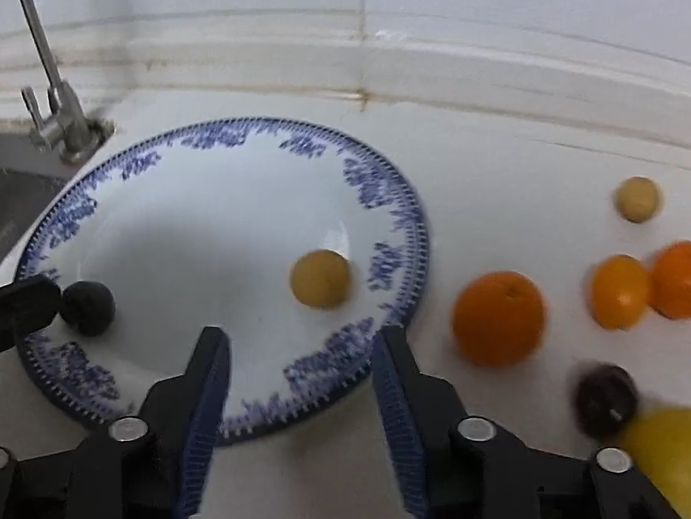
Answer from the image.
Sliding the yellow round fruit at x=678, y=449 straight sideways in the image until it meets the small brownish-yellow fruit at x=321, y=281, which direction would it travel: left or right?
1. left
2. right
1
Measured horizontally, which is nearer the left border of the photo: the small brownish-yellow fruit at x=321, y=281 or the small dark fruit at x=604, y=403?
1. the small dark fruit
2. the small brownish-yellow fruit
2
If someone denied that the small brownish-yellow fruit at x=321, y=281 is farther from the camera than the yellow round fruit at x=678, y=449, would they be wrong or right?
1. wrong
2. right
1
